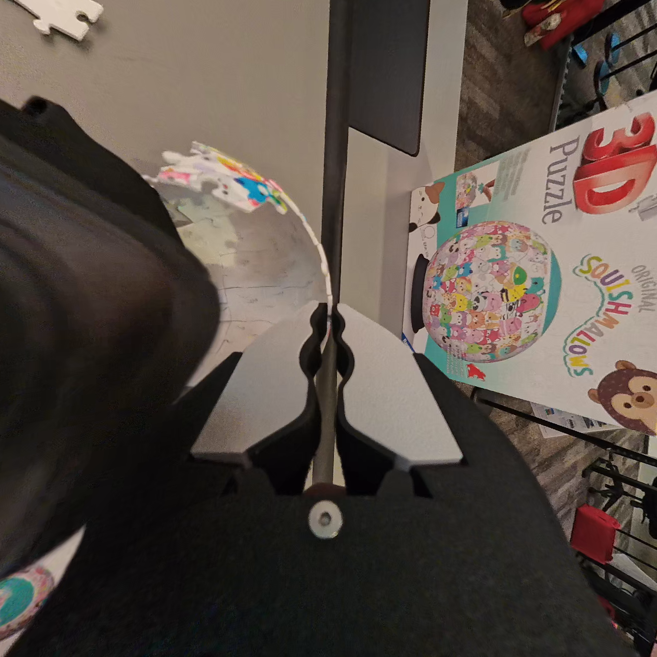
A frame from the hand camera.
<question>Please report the distance between the lens and point 636,438. Measure in centimeters. Just the number.</question>
<answer>382.5</answer>
<question>Which one is closer to the lens, point 554,54 or point 167,569, in this image?</question>
<answer>point 167,569</answer>
<question>I want to know how far point 436,217 is from the camera. Measure in centimeters. Just the number.</question>
<answer>27.0</answer>
<question>How long would a straight line from point 436,217 to point 645,342 be? Measure in centimeters. Just the number.</question>
<answer>17.9</answer>
<question>Is point 604,264 nearer than 9.3 cm to the camera or not? (Y/N)</question>
<answer>N.</answer>
<question>Camera distance of point 645,342? Measure in centimeters. Just the number.</question>
<answer>15.6</answer>
<question>distance from camera to point 170,129? Measure in centimeters. Just the number.</question>
<answer>17.7</answer>
